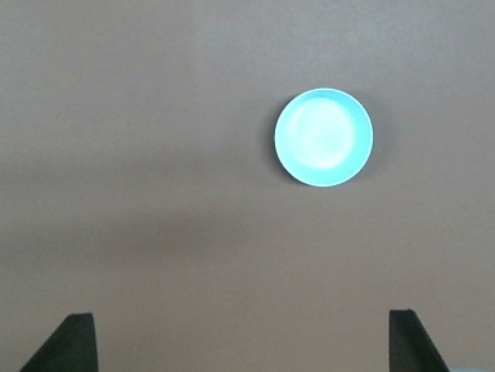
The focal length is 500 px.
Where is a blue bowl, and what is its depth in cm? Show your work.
Position in the image: (325, 126)
Opposite edges: (274, 137), (372, 137)
Size in pixels = 372 - 274 = 98 px
Actual size: about 12.3 cm
Depth = focal length * actual size / size in pixels = 500 * 12.3 / 98 = 62.8 cm
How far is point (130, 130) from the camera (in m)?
0.644
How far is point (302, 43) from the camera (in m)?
0.637
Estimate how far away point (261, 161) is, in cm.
65.4
